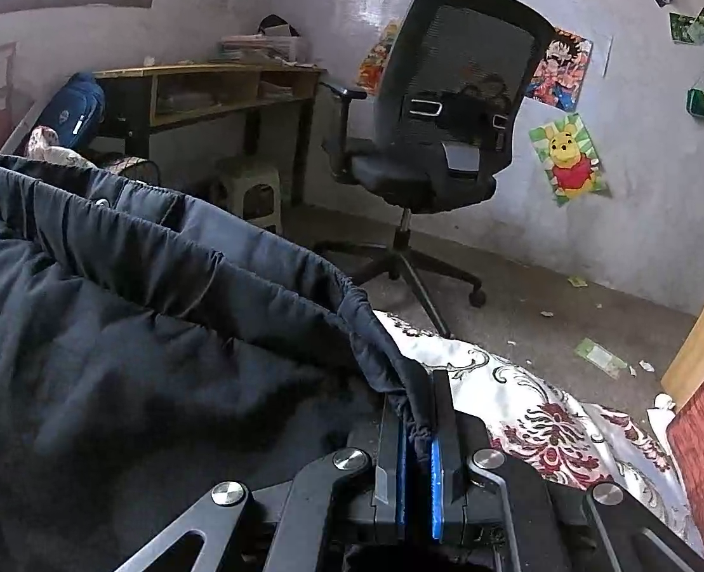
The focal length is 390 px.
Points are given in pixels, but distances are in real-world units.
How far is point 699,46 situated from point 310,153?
80.27 inches

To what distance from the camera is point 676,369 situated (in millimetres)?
1011

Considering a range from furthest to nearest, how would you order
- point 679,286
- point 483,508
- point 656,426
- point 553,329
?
point 679,286 > point 553,329 > point 656,426 > point 483,508

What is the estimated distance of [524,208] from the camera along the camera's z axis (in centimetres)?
169.3

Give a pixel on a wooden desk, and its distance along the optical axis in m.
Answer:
[205, 90], 1.045 m

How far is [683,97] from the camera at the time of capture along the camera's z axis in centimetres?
114.3

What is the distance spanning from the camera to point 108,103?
77.4 cm

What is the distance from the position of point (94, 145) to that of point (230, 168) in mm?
780

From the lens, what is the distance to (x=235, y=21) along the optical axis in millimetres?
1437

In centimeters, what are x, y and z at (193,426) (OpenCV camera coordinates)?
(-6.5, 5.5, 14.2)

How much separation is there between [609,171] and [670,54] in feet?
2.24

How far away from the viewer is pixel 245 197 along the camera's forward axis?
155.5 cm

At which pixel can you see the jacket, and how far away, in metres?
[110, 350], 0.153 metres

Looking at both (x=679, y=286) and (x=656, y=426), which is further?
(x=679, y=286)

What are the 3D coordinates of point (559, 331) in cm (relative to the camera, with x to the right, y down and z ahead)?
(77.6, 17.3, 132.2)

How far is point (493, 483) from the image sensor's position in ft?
0.22

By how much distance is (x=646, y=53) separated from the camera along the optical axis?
3.725 feet

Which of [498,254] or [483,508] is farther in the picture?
[498,254]

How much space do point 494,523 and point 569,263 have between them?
1965 mm
